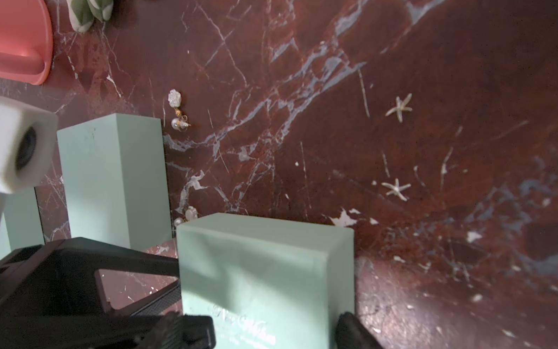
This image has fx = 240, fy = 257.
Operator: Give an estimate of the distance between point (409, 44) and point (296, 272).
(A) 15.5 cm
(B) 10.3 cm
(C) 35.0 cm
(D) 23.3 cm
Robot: B
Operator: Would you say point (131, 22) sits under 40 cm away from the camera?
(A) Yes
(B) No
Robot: A
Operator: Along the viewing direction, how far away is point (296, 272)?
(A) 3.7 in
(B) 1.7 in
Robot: A
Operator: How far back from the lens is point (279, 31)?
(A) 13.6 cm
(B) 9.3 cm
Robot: A
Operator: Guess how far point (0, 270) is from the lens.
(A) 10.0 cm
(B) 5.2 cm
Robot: A
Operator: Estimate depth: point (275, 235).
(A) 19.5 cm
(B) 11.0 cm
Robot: B
